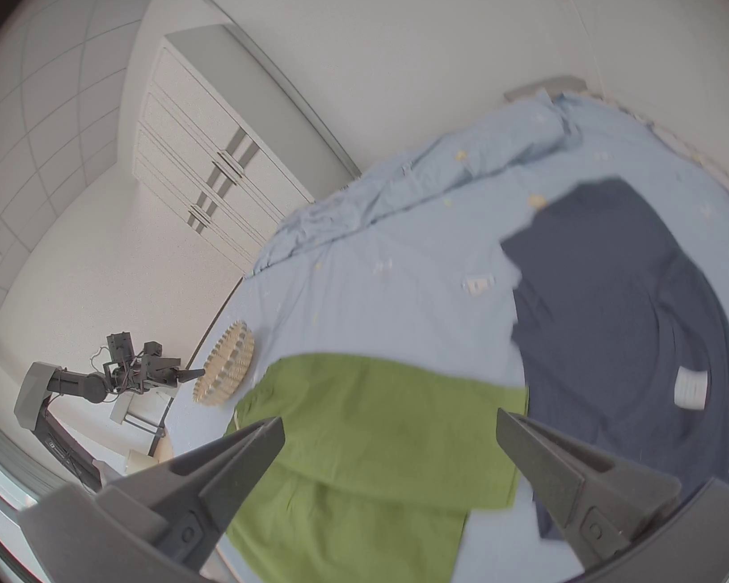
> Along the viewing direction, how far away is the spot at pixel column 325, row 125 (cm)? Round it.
The depth of the spot at pixel column 325, row 125 is 147 cm.
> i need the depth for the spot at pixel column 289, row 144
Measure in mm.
Measured from the camera, the spot at pixel column 289, row 144 is 1305 mm away.
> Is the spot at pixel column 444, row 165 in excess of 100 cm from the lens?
No.
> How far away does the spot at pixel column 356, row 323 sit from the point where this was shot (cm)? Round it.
The distance between the lens and the spot at pixel column 356, row 323 is 44 cm.
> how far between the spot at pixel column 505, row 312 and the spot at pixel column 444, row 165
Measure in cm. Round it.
Taking depth into account, the spot at pixel column 505, row 312 and the spot at pixel column 444, row 165 are 46 cm apart.
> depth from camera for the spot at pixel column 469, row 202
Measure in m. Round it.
The range from the camera to the spot at pixel column 469, row 202 is 0.47 m.
